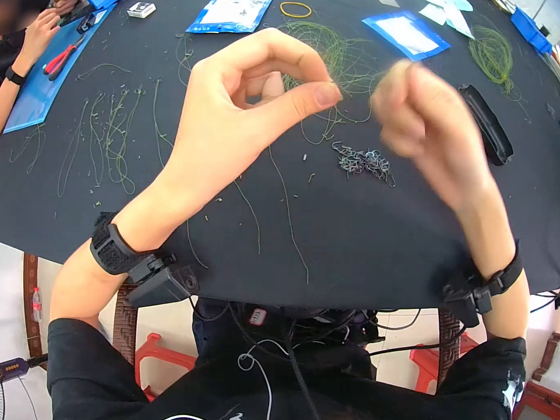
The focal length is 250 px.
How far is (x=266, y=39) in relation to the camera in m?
0.11

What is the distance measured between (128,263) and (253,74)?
15.7 cm

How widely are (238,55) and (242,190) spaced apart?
13.7 cm

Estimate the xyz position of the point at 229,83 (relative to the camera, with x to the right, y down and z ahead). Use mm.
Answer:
(-26, -70, 123)

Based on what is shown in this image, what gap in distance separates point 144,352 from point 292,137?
1.01 m

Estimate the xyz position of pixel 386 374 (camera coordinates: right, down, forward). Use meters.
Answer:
(0.513, 0.744, 0.878)

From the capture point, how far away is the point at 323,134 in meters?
0.24

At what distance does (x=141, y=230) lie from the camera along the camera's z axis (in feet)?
0.47

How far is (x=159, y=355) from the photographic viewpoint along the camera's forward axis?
792 millimetres

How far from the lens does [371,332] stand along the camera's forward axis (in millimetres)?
481

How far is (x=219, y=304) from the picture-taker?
1.371 ft

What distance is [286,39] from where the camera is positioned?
0.11 metres

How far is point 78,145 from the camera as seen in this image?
24.5 cm

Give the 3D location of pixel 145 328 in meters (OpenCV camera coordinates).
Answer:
(-0.617, 0.546, 0.925)

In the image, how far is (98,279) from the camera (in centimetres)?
16.0

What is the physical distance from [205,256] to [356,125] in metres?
0.20
